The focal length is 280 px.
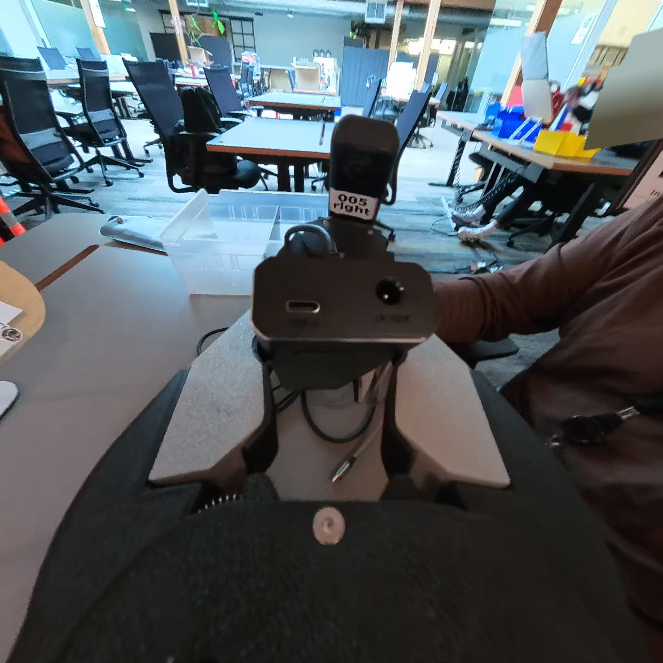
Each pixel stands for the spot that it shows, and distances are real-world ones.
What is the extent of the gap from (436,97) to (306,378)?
6.39 meters

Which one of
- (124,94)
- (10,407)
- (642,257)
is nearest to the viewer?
(10,407)

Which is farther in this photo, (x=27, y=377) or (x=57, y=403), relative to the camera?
(x=27, y=377)

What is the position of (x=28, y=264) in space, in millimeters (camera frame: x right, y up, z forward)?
(-533, 118, 490)

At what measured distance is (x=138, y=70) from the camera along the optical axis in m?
1.55

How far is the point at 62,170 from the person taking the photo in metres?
2.10

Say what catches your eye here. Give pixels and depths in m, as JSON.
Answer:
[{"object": "bare metal plug", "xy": [342, 468], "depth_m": 0.261}, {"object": "hub", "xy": [342, 305], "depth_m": 0.081}]

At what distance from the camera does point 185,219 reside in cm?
45.8

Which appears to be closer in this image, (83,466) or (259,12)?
(83,466)

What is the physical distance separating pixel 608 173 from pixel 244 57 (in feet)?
20.15

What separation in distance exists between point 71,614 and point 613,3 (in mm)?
6131

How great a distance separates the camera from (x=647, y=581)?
0.24m

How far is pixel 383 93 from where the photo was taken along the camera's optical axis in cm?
486.2

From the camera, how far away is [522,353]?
1485 mm

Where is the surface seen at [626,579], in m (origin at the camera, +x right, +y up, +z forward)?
(0.266, -0.224, 0.251)

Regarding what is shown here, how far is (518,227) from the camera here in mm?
2719

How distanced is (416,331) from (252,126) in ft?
7.87

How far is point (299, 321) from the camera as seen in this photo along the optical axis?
0.08m
